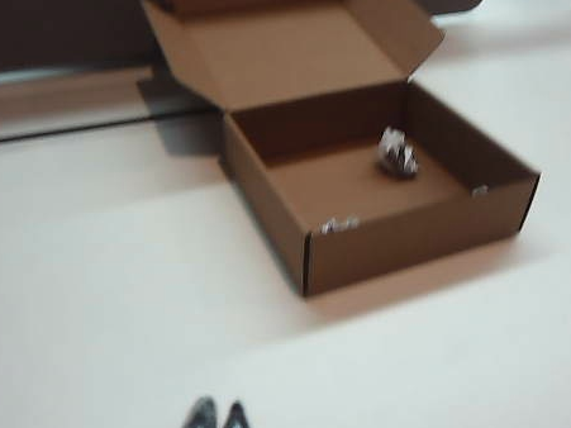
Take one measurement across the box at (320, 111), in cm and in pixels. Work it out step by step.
Real size ≈ 24.9 cm
Edges: (230, 164), (439, 42)
Apparent size = √((439 − 230)² + (164 − 42)²) = 242 px
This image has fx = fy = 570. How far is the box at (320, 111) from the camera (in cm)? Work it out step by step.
Distance from the camera = focal length × real size ÷ apparent size = 570 × 24.9 ÷ 242 = 58.6 cm
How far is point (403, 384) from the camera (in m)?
0.374
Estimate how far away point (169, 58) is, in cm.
52.3
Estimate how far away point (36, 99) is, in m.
0.665
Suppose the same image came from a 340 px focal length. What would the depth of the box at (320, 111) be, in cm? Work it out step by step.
Distance from the camera = focal length × real size ÷ apparent size = 340 × 24.9 ÷ 242 = 35.0 cm
